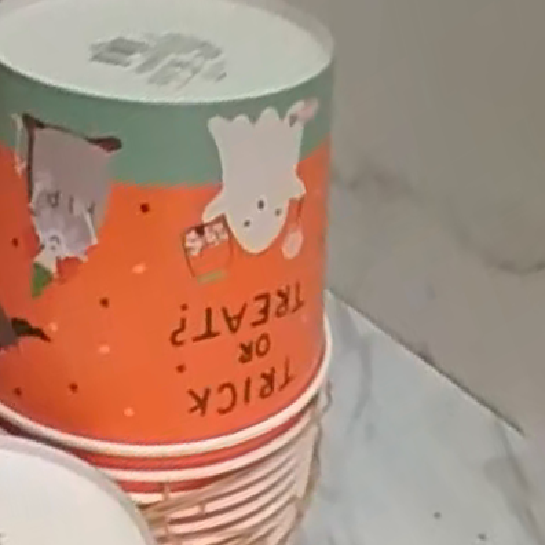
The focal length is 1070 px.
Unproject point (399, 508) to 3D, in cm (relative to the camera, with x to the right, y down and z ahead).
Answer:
(7.0, 13.1, 60.3)

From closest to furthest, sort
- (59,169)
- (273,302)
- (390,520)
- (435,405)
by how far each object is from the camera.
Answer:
(59,169), (273,302), (390,520), (435,405)

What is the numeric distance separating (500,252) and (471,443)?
0.386ft

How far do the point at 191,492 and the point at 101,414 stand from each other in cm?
5.0

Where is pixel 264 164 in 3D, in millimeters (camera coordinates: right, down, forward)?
(-3, -36, 361)

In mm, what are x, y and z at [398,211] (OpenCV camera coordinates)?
(86, -42, 753)

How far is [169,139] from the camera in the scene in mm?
343

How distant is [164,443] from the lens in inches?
15.74

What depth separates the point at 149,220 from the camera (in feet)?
1.164

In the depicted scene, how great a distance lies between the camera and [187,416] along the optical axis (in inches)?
15.62

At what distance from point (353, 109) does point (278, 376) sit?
0.386 metres

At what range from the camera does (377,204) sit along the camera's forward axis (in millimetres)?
757

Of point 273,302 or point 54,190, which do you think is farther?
point 273,302

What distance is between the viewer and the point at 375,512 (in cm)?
59.7

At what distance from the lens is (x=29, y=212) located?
0.365 meters

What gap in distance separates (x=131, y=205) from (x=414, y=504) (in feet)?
1.059

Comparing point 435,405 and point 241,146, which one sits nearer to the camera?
point 241,146

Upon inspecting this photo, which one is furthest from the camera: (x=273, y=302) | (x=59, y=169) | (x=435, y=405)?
(x=435, y=405)

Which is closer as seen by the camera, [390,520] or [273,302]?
[273,302]

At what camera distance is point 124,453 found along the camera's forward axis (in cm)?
40.0

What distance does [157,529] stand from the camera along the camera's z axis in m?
0.418

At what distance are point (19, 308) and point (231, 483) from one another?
11.0 cm

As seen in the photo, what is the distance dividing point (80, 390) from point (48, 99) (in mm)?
109
